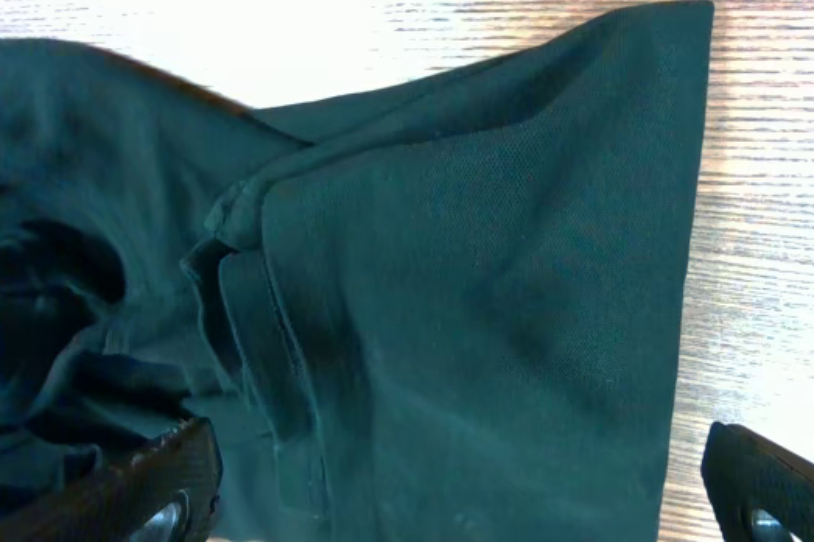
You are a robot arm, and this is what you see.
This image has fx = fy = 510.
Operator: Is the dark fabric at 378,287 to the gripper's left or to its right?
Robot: left
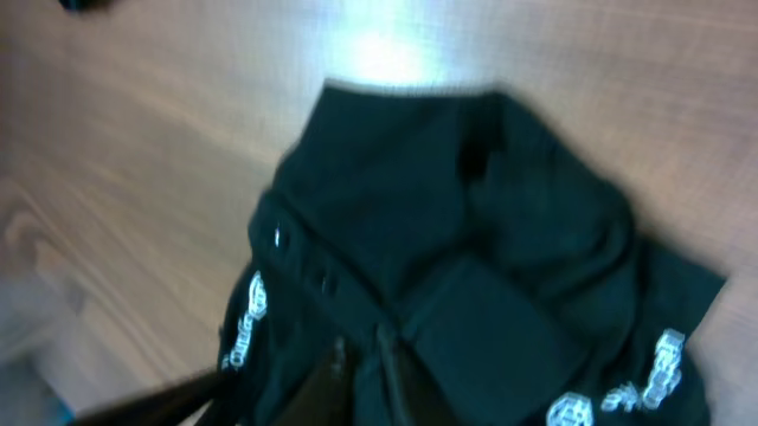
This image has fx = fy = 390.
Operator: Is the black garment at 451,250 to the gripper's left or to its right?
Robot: right
